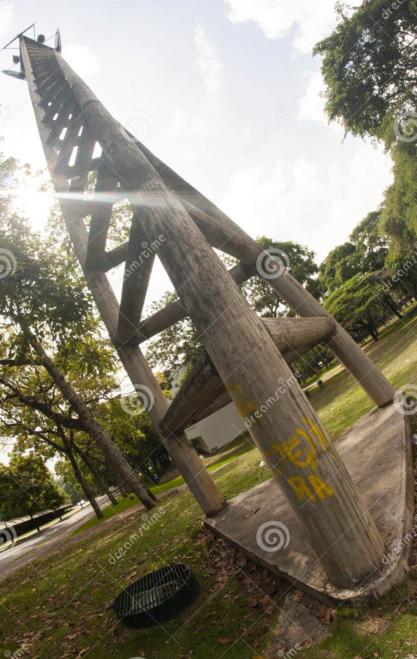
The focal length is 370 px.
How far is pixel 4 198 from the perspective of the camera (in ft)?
30.7

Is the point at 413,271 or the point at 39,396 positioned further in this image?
the point at 413,271

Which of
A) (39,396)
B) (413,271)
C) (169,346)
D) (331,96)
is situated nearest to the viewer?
(39,396)

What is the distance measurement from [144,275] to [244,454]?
496 inches

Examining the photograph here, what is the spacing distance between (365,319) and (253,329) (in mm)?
36782

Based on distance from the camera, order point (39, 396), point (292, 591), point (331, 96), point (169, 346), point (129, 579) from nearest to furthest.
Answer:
point (292, 591)
point (129, 579)
point (39, 396)
point (331, 96)
point (169, 346)

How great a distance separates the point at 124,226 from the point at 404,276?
31.8 meters

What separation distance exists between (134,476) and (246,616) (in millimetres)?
10895

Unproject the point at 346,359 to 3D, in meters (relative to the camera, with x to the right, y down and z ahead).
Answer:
(2.24, 0.49, 5.96)

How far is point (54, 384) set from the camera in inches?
599

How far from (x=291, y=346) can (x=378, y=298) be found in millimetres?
29037

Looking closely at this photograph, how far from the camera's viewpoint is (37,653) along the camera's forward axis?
4.50 m

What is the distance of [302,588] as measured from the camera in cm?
287

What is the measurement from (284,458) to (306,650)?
4.36 ft

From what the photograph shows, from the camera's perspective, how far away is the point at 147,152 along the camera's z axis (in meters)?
5.09

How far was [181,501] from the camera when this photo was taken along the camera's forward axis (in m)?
10.8

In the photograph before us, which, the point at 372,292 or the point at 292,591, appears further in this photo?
the point at 372,292

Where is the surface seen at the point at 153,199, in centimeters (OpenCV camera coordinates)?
(-51, -119, 342)

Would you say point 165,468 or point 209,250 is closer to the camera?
point 209,250

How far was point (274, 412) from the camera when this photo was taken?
263 centimetres

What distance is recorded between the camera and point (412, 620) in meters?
2.18

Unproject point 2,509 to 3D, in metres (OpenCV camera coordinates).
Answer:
(-24.45, 21.32, 42.46)

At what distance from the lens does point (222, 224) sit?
18.1 ft
